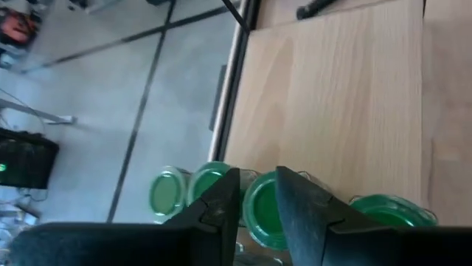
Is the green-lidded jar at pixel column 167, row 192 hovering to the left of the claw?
Yes

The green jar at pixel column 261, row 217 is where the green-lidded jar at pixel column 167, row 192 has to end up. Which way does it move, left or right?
Right

